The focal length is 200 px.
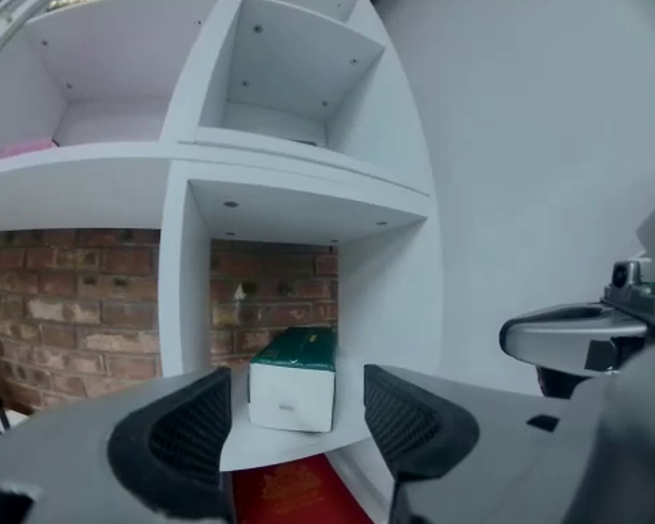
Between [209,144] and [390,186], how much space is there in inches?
7.15

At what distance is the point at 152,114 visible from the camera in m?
0.290

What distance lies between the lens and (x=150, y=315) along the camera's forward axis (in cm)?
32.6

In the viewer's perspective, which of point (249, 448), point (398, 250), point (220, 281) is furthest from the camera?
point (220, 281)

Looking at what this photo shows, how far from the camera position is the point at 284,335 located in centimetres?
26.8

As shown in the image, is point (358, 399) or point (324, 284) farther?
point (324, 284)

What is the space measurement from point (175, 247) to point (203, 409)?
4.21 inches

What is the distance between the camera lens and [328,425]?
162mm

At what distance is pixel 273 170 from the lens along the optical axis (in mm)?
157

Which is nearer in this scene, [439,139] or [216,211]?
[216,211]

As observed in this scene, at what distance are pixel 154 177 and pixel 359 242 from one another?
314 mm

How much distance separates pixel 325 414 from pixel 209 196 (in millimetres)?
226

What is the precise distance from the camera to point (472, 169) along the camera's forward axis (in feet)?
0.697

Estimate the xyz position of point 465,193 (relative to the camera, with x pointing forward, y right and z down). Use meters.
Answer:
(0.225, 0.169, -0.083)

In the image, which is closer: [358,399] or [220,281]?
[358,399]

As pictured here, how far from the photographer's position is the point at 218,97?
0.209 meters

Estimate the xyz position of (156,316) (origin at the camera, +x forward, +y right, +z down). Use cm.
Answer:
(33.3, -35.3, 11.5)

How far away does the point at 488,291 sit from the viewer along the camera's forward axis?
0.201 meters

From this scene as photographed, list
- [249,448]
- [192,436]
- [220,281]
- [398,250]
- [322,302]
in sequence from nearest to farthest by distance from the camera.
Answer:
[192,436] → [249,448] → [398,250] → [220,281] → [322,302]

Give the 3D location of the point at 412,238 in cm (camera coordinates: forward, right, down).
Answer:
(26.3, 11.1, -3.1)

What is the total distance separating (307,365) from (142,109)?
1.910 ft

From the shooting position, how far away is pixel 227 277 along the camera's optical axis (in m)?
0.408

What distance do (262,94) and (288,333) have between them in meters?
0.494
